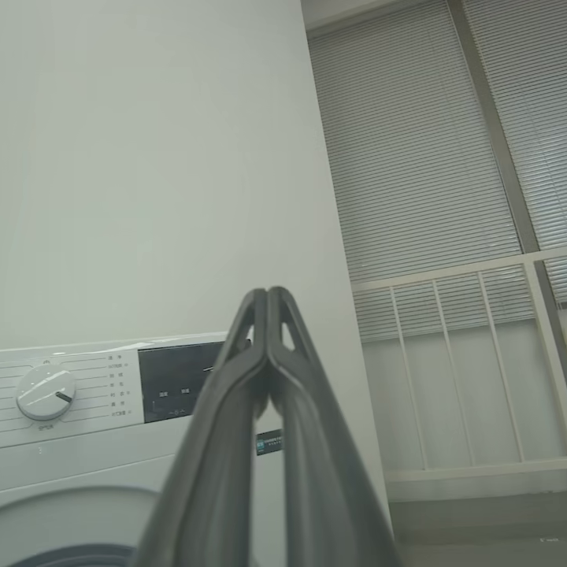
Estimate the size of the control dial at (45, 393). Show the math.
Physical size ≈ 5.9 cm
Edge pixels: (45, 365), (45, 420)
Size in pixels = 420 - 365 = 55 px
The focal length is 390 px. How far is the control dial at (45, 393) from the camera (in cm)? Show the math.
Distance = focal length × physical size / size in pixels = 390 × 5.9 / 55 = 41.8 cm
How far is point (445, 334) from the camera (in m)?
1.816
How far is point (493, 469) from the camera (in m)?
1.686
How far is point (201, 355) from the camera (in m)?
0.508
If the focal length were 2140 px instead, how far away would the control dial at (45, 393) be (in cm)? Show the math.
Distance = focal length × physical size / size in pixels = 2140 × 5.9 / 55 = 229.6 cm
